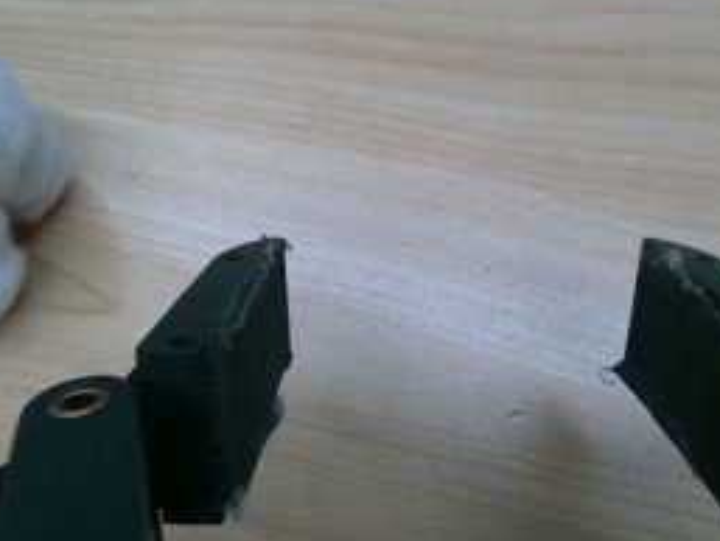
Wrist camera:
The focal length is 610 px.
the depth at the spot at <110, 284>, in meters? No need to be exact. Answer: ~0.13 m
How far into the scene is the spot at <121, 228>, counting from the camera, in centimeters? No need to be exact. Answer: ~14 cm
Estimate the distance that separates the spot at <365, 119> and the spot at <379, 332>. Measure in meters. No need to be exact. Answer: ~0.06 m
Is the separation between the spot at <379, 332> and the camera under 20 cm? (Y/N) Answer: Y
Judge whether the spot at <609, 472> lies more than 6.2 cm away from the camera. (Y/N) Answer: Y
